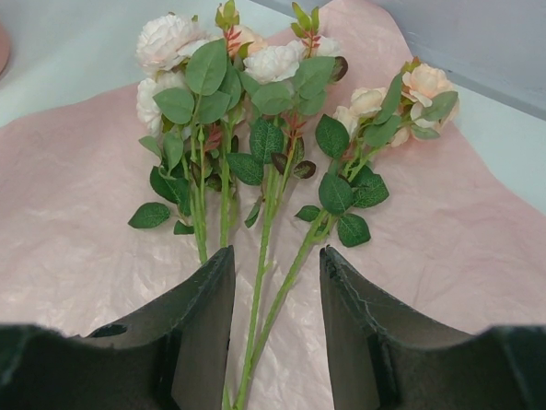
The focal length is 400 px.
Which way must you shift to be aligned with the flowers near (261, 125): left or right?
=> left
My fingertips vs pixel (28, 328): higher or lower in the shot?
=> higher
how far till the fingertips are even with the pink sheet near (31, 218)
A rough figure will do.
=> roughly 6 in
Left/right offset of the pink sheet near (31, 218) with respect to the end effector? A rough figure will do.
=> left: 9 in
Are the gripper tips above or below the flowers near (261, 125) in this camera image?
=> below
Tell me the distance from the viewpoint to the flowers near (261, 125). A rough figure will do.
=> roughly 15 in
